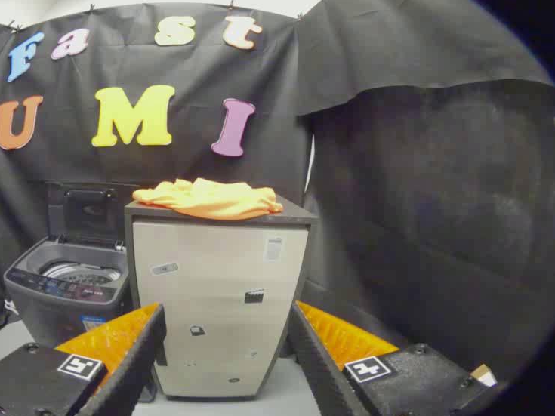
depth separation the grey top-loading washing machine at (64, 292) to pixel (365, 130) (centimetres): 36.7
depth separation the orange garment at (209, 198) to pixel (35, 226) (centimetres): 30.2
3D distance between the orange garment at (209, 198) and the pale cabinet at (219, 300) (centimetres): 24.6
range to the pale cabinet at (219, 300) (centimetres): 46.7
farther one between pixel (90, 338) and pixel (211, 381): pixel (211, 381)
